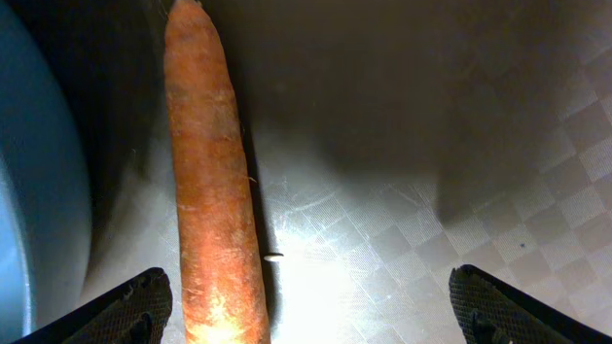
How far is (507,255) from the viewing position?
0.114 metres

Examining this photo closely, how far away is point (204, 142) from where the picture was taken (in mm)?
88

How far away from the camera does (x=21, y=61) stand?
3.11 inches

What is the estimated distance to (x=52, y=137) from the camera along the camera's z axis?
0.082m

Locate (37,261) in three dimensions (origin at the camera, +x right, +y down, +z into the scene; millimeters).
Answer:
(-60, 20, 70)

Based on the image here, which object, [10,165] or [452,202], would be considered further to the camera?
[452,202]

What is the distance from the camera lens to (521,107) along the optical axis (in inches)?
3.90

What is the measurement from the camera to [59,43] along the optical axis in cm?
10.1

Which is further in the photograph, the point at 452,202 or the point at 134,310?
the point at 452,202

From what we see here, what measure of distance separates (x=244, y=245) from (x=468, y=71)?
8.8 cm

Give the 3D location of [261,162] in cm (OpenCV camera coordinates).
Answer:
(-1.5, -0.3, 10.9)

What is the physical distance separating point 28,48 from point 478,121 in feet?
0.433

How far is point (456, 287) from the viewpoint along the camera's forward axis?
0.306 ft

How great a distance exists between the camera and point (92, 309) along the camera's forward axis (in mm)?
67

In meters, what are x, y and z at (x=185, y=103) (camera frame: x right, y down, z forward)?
(-0.033, -0.019, 0.086)

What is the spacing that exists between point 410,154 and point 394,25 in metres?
0.041

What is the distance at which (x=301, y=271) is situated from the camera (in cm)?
12.1

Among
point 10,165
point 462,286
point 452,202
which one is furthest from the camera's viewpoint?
point 452,202

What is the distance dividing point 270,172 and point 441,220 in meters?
0.063

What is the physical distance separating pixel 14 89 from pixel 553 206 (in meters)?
0.160

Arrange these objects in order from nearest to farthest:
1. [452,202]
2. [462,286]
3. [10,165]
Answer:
[10,165], [462,286], [452,202]

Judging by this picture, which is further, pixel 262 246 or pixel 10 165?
pixel 262 246

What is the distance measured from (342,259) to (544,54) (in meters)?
0.094
